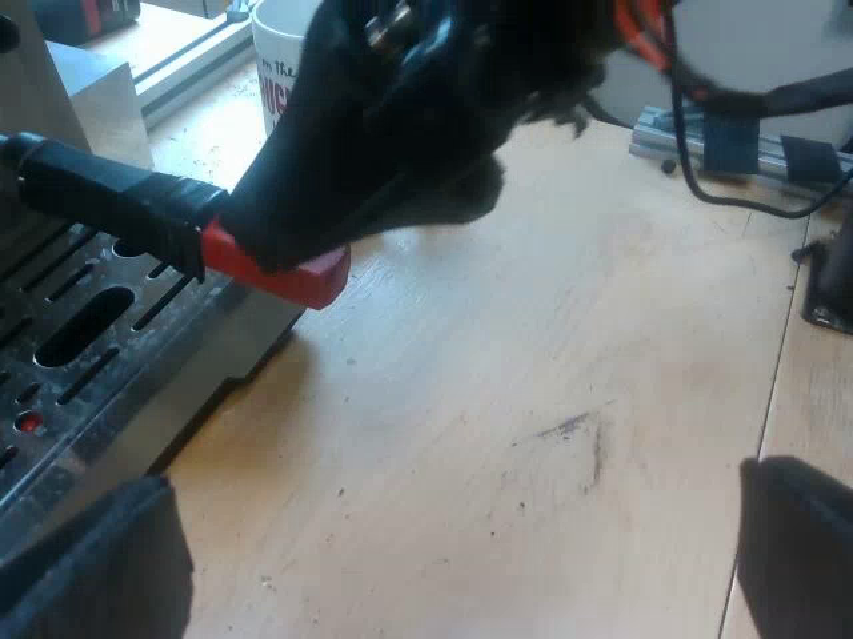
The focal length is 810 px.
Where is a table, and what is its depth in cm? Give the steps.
Location: (533, 400)
Opposite edges: (255, 380), (771, 380)
Apparent size = 771 - 255 = 516 px
Physical size ~ 27.7 cm
Distance = focal length * physical size / apparent size = 810 * 27.7 / 516 = 43.5 cm
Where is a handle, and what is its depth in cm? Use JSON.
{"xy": [120, 200], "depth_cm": 27.4}
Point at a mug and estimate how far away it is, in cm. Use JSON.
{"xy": [280, 53], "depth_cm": 51.4}
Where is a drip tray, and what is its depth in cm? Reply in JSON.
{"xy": [80, 333], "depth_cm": 37.0}
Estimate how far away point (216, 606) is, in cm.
33.6
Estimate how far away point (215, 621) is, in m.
0.331
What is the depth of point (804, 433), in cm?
41.6
